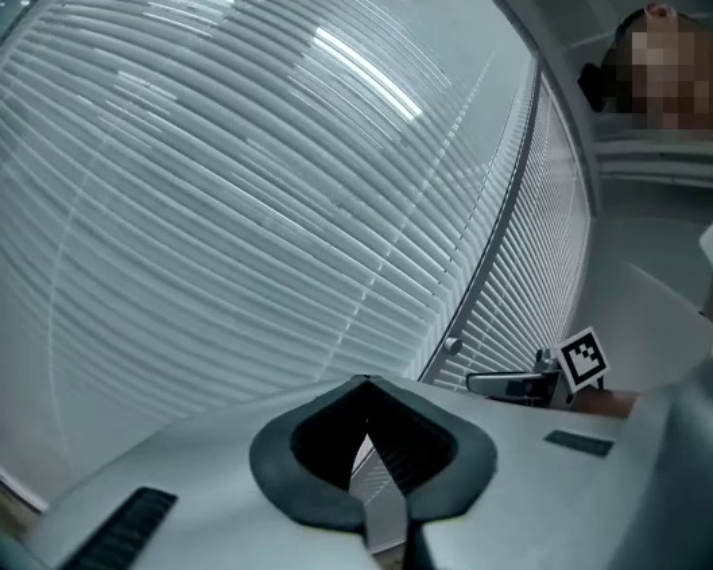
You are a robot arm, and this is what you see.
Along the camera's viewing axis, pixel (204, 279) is 19.7 cm out.
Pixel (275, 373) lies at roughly 24.9 cm from the camera.
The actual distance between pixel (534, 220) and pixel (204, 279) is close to 74.1 cm.
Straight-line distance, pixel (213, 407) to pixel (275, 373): 10.3 cm.
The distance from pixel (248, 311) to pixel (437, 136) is 38.2 cm.
